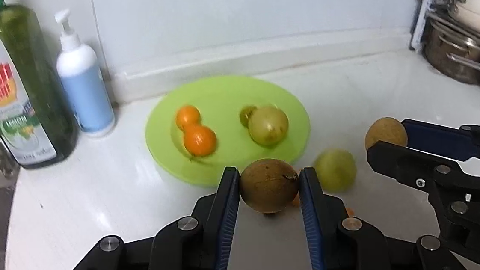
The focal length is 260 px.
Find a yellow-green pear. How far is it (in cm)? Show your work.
Location: (269, 124)
Edge pixels: (259, 145), (277, 108)
Apparent size = sqrt((277 - 259)**2 + (145 - 108)**2) = 41 px
Actual size ~ 5.0 cm
Depth = focal length * actual size / apparent size = 260 * 5.0 / 41 = 31.7 cm
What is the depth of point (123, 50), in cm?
36.5
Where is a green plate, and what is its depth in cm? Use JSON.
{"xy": [285, 98], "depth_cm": 39.8}
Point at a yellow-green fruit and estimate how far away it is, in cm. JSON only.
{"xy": [335, 170], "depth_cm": 26.8}
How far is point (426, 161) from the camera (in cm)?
11.1
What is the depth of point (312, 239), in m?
0.084
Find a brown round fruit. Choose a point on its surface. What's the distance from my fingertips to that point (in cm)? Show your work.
Where the fingertips would meet: at (268, 176), depth ~ 13.1 cm
Brown round fruit: at (269, 185), depth ~ 10.9 cm
Ahead = object depth - fingertip depth = 10.9 - 13.1 = -2.2 cm
Right of the fingertips ~ 0.0 cm
Down from the fingertips ~ -0.2 cm
Straight-line distance = sqrt(ahead**2 + right**2 + down**2) = sqrt((-2.2)**2 + 0.0**2 + (-0.2)**2) = 2.2 cm
